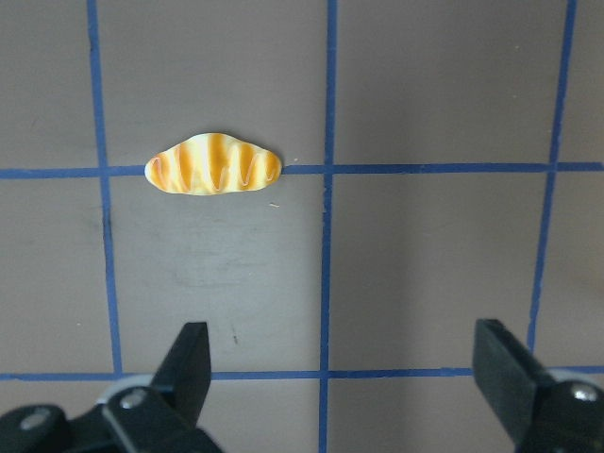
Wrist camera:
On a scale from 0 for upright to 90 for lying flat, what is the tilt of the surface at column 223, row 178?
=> approx. 75 deg
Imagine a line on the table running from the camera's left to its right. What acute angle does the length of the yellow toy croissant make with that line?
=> approx. 6 deg
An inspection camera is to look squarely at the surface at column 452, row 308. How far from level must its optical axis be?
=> approx. 90 deg
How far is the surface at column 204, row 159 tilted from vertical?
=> approx. 83 deg
